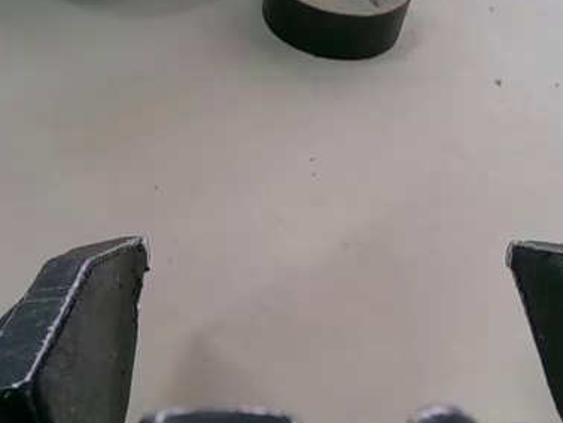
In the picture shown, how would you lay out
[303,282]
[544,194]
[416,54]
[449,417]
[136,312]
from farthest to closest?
[416,54]
[544,194]
[303,282]
[136,312]
[449,417]

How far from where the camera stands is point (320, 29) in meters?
0.203

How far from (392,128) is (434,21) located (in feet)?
0.230

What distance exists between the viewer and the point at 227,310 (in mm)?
139

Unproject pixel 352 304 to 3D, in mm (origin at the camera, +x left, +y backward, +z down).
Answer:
(-18, -144, 23)

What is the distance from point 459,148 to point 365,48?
5.0 centimetres

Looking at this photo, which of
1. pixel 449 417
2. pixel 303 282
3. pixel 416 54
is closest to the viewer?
pixel 449 417

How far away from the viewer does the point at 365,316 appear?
14.2cm

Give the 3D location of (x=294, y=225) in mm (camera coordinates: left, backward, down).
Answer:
(-4, -160, 4)

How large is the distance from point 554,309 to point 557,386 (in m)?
0.012

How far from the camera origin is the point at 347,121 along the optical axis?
0.192m

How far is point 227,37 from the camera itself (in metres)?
0.210

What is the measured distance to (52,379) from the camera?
0.062 m

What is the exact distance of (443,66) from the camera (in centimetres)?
22.0

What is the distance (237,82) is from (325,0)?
0.187 ft

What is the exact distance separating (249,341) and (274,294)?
0.015 meters

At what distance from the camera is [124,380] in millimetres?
88

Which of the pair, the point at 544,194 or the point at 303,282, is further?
the point at 544,194

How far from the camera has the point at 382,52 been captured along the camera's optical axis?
0.218 m

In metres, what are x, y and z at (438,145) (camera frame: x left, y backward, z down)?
(-0.051, -0.192, -0.022)

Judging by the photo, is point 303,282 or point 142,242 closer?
point 142,242

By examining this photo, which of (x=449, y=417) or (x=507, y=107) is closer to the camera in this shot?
(x=449, y=417)

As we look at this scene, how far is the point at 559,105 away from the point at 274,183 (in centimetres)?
11.9
